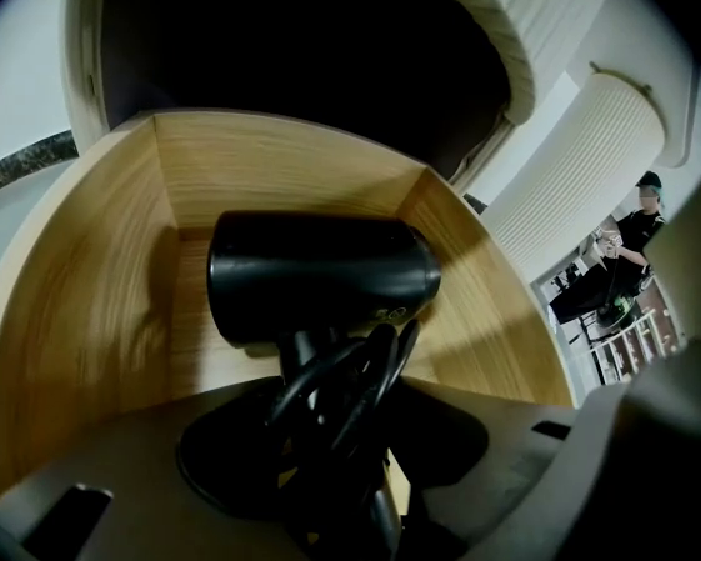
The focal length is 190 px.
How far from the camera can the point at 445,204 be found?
0.13m

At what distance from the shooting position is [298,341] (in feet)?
0.28

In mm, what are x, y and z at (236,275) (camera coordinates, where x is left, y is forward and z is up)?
(46, 69, 2)

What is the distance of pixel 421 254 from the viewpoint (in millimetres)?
100

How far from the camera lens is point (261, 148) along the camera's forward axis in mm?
91

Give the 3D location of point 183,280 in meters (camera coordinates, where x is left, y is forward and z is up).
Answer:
(0.120, 0.107, 0.001)

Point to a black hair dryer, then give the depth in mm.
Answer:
(321, 278), 82 mm

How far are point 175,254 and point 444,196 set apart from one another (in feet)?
0.68

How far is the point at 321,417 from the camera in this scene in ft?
0.24

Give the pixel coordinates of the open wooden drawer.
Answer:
[86,316]

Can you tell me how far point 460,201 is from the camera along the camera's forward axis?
12.2 centimetres

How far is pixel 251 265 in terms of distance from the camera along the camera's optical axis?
0.235 ft

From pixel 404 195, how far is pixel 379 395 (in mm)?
158

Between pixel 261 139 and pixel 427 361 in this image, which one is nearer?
pixel 261 139

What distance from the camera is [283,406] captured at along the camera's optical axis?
6.7cm

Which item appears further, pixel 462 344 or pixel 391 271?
pixel 462 344

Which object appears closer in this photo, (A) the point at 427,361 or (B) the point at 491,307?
(B) the point at 491,307
